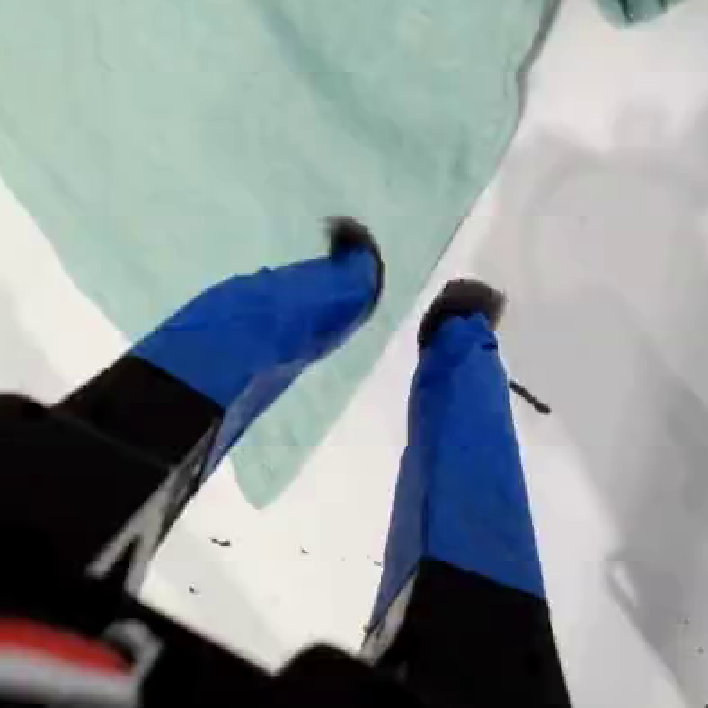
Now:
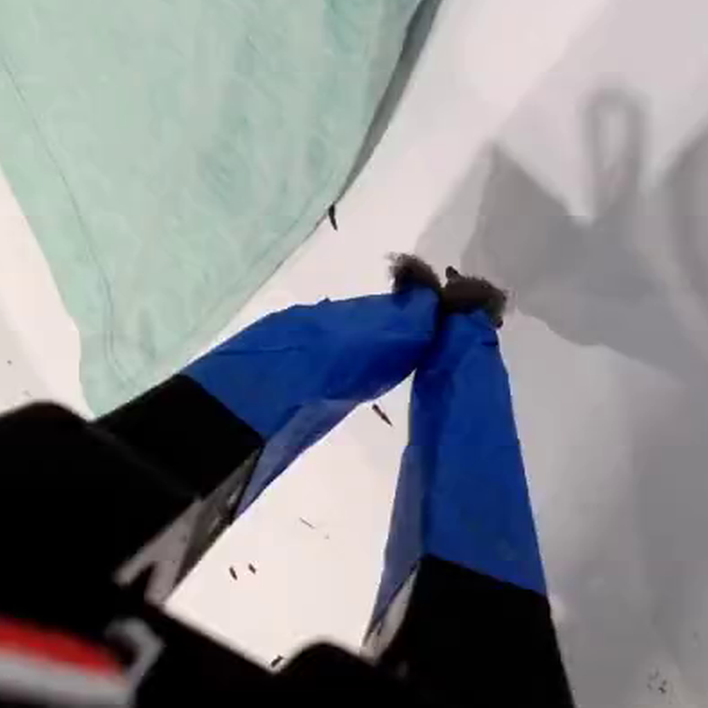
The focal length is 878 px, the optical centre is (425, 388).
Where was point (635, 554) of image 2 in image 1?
[678, 503]
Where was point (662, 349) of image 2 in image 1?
[674, 371]
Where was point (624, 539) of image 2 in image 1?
[669, 495]
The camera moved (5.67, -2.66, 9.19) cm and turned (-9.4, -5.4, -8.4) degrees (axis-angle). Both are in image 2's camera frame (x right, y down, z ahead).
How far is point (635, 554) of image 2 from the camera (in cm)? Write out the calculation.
Same point in image 1: (678, 503)
Lens distortion: small
With the camera's turn undone = (678, 503) rotated by (9.4, 5.4, 8.4) degrees = (757, 403)
Parallax in y = 403 − 554 = -151 px
Pixels from centre = 403 − 388 = 15 px
Depth = (focal length × move down − pixels from centre × move ahead) ÷ parallax = (878 × (-2.66) − 15 × 9.19) ÷ (-151) = (-2335.48 − 137.85) ÷ (-151) = -2473.33 ÷ (-151) = 16.4 cm
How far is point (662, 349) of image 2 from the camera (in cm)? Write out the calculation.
Same point in image 1: (674, 371)
Lens distortion: small
With the camera's turn undone = (674, 371) rotated by (9.4, 5.4, 8.4) degrees = (781, 268)
Parallax in x = 781 − 662 = 119 px
Pixels from centre = 781 − 425 = 356 px
Depth = (focal length × move right − pixels from centre × move ahead) ÷ parallax = (878 × 5.67 − 356 × 9.19) ÷ 119 = (4978.26 − 3271.64) ÷ 119 = 1706.62 ÷ 119 = 14.3 cm
